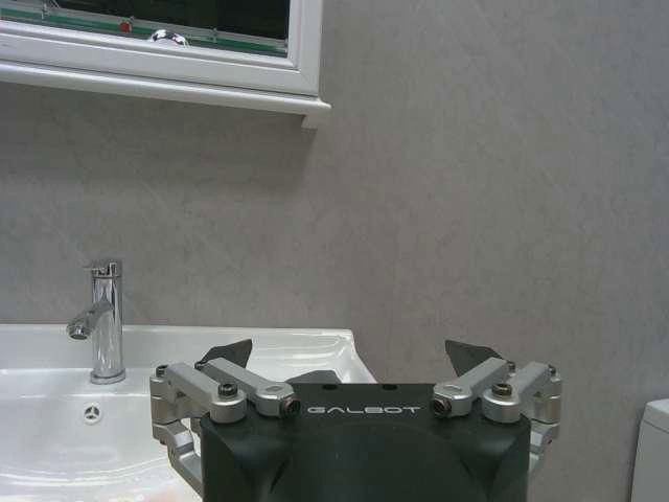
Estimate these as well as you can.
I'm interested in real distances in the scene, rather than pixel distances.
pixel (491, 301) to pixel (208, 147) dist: 603 millimeters
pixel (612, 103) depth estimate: 813 millimeters
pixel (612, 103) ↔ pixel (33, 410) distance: 1138 millimeters
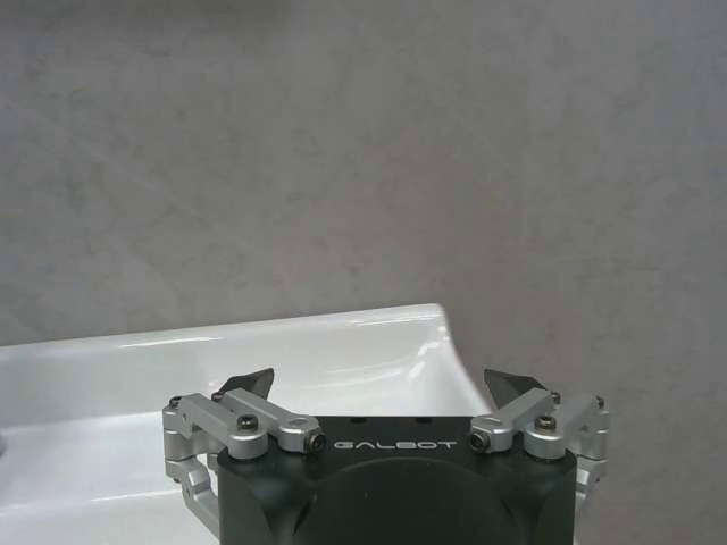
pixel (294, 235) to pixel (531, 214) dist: 213 millimeters
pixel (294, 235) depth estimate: 380 millimeters
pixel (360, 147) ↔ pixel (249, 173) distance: 93 millimeters
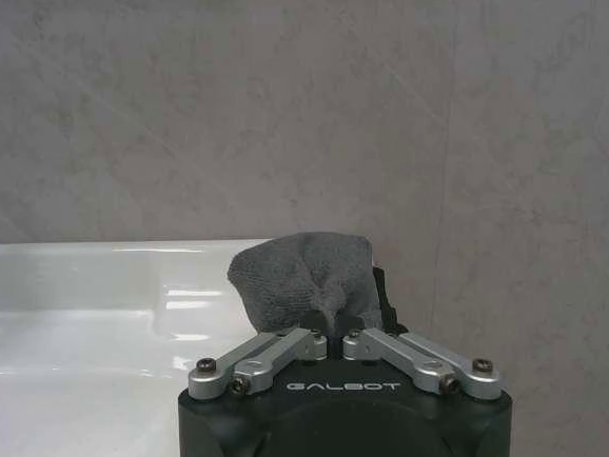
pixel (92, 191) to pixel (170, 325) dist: 158 millimeters
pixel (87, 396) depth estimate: 335 millimeters
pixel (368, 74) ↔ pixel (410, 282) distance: 223 millimeters
